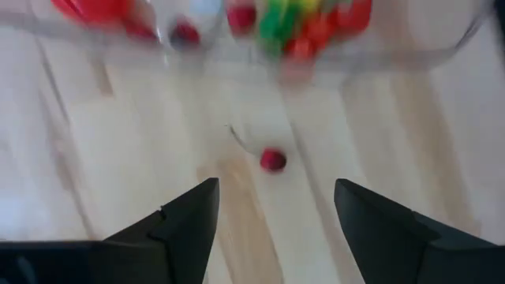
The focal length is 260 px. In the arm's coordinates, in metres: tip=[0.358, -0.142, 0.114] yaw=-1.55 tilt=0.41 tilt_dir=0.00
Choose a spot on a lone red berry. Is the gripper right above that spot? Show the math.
Lone red berry: at (273, 160)
Going straight down, the gripper lands at: (266, 175)
Offset right in the picture ≈ 0.005 m
Offset up in the picture ≈ 0.013 m
Picture right, in the arm's axes = (cos(yaw), sin(yaw)) = (cos(-1.55), sin(-1.55)) = (0.021, -1.000)
Picture up, in the arm's axes = (-sin(yaw), cos(yaw)) = (1.000, 0.021)
Move = offset right × picture right + offset up × picture up = 0.005 × (0.021, -1.000) + 0.013 × (1.000, 0.021) = (0.013, -0.005) m
New position = tip + move = (0.358, -0.142) + (0.013, -0.005) = (0.371, -0.147) m
Length of the move = √(0.013² + (-0.005)²) = 0.014 m
Lined up (within 0.02 m)? 0.014 < 0.02, so yes
